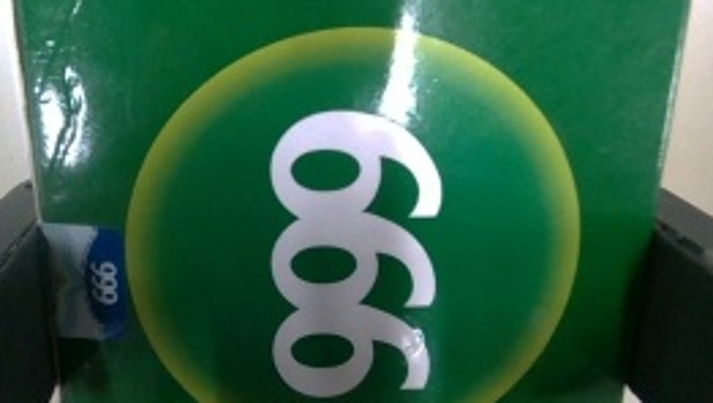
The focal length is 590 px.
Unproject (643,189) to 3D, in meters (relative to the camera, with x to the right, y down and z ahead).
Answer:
(0.035, -0.002, 0.079)

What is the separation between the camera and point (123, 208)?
0.071 meters

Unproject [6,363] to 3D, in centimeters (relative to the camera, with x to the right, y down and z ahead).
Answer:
(-4.1, 1.9, 6.6)

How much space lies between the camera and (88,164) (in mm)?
69

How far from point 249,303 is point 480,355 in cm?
3.1

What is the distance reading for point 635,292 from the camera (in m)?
0.083

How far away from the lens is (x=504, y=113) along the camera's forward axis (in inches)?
2.86

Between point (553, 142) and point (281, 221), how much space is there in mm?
34

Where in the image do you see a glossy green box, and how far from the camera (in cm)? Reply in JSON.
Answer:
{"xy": [357, 44], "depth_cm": 6.8}

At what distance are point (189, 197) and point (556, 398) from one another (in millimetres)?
56

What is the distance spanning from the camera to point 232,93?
0.224ft

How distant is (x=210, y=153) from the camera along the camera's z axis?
70mm

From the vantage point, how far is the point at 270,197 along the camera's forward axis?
2.84 inches

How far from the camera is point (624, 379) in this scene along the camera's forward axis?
0.285ft
